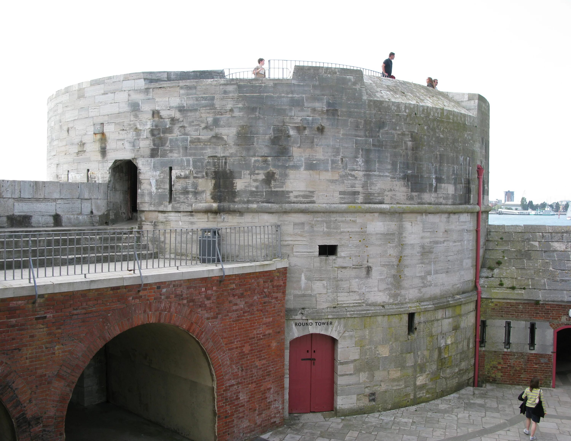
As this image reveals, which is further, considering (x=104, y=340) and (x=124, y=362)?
(x=124, y=362)

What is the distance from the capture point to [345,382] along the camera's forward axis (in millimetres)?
11852

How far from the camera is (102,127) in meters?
12.5

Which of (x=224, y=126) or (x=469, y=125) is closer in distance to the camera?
(x=224, y=126)

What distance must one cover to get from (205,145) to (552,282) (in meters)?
10.4

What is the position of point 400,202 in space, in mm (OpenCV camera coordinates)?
(2737, -432, 12375)

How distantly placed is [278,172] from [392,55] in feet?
19.3

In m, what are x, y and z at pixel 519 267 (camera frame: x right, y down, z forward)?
(6.87, 1.39, 15.25)

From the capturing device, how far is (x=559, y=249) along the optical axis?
15508 millimetres

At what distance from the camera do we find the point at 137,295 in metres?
8.84

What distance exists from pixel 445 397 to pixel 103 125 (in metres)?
10.9

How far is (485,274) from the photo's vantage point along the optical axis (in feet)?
49.5

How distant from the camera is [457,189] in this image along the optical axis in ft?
44.8

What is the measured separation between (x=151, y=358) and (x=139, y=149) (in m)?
4.76

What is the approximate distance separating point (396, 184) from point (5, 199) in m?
8.72

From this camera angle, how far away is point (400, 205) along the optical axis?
12273 millimetres

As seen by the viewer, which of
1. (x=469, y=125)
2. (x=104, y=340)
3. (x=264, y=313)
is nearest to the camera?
(x=104, y=340)

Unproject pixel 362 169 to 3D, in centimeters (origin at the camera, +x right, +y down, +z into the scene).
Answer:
(176, -118, 1197)

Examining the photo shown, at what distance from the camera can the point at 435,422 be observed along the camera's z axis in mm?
11695

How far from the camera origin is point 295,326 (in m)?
11.6

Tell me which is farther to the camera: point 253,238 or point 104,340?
point 253,238

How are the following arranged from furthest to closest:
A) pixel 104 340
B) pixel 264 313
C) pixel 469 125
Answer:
pixel 469 125 > pixel 264 313 > pixel 104 340

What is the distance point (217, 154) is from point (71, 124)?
446 centimetres
